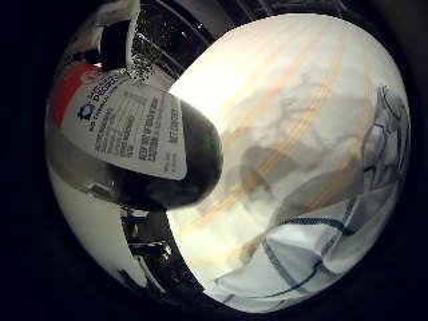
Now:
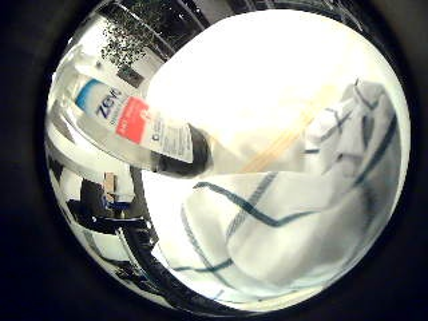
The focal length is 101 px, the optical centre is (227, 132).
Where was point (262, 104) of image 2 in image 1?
[322, 122]
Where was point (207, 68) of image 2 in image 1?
[234, 80]
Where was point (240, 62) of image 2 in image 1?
[274, 71]
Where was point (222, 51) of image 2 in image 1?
[245, 61]
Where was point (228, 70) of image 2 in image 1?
[262, 81]
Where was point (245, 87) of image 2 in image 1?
[294, 101]
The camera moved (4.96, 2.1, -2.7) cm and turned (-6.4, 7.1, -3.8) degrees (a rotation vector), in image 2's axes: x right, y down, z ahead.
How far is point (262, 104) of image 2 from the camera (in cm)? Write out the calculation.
Match in image 1: (322, 122)
Lens distortion: too large to triangulate
Estimated depth ≈ 12.2 cm
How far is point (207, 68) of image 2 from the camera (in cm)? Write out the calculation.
Match in image 1: (234, 80)
Lens distortion: too large to triangulate
Estimated depth ≈ 23.3 cm
